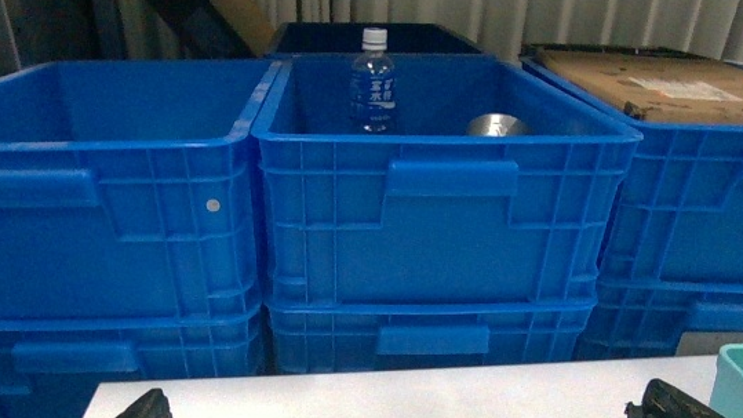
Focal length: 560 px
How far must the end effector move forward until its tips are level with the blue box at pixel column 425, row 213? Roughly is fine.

approximately 0.36 m

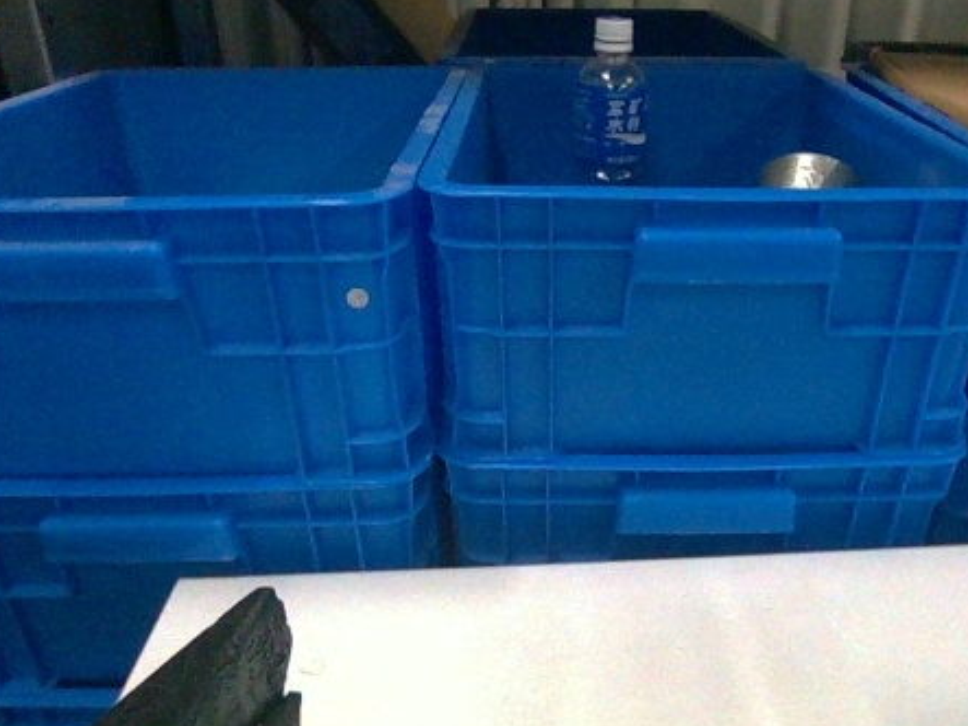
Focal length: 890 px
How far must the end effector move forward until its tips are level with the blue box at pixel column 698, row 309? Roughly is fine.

approximately 0.36 m

